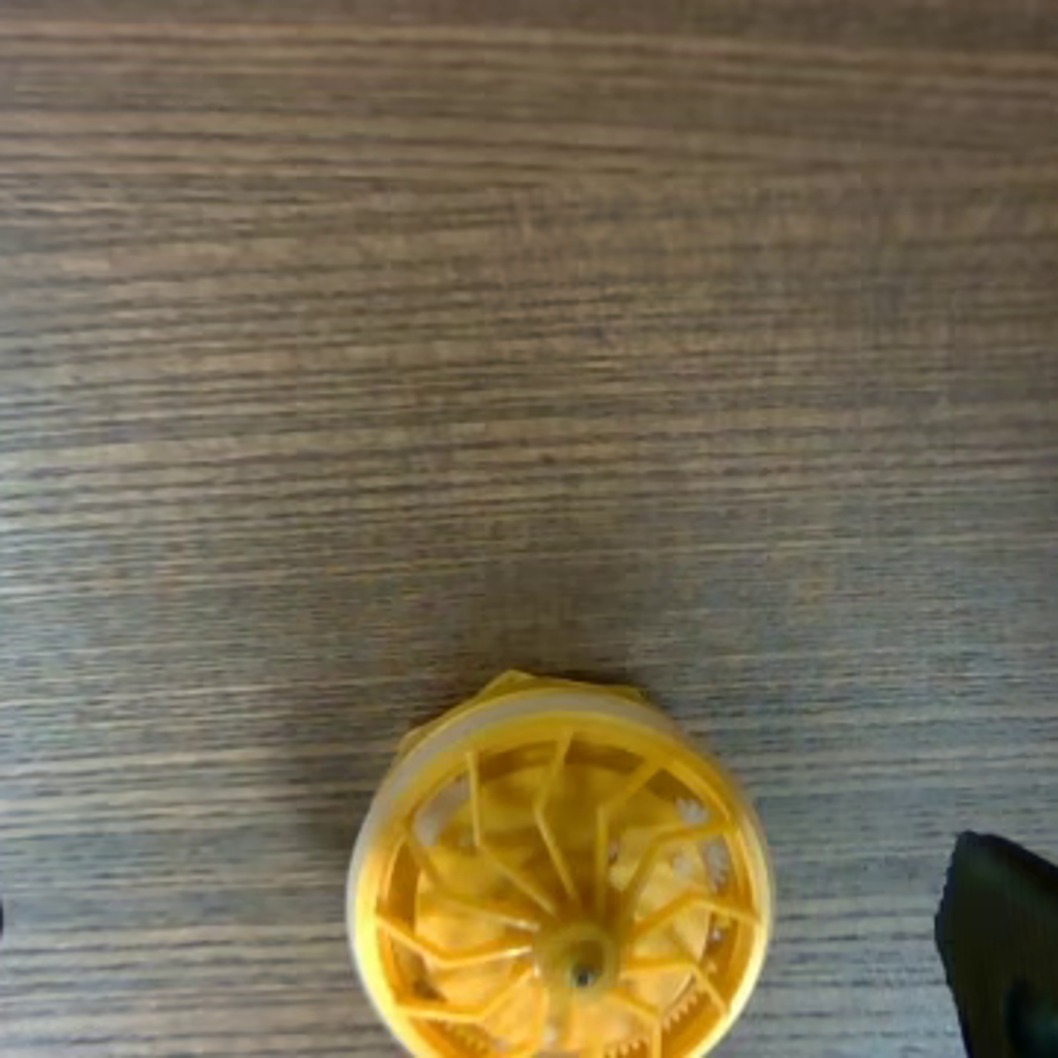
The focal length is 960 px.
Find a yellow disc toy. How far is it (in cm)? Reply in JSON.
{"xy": [559, 877], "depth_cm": 10.9}
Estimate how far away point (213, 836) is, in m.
0.138
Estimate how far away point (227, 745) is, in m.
0.137
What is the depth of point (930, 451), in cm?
13.9
